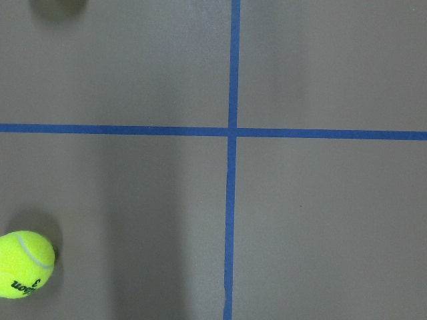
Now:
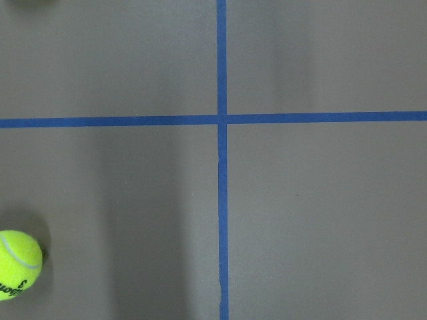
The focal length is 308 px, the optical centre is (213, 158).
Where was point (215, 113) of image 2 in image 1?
[226, 126]
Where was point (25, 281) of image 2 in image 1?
[38, 280]
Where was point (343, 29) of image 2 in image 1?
[347, 52]
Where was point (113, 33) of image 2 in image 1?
[132, 47]
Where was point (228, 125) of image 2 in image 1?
[238, 138]
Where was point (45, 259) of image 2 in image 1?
[57, 260]
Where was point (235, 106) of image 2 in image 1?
[245, 120]
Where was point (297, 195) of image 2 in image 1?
[300, 205]
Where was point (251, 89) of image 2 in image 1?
[260, 105]
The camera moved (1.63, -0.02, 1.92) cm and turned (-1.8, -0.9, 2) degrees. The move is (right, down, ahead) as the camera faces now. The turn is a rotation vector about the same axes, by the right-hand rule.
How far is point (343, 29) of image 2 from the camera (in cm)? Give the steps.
Match in image 1: (347, 52)
Lens distortion: small
Corrected for the turn = (347, 52) rotated by (1.8, 0.9, -2) degrees = (350, 35)
Disparity in x = 350 - 343 = 7 px, too small to triangulate
Depth ≈ 32.6 cm
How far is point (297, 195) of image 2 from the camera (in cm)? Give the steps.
Match in image 1: (300, 205)
Lens distortion: small
Corrected for the turn = (300, 205) rotated by (1.8, 0.9, -2) degrees = (306, 192)
Disparity in x = 306 - 297 = 9 px, too small to triangulate
Depth ≈ 33.9 cm
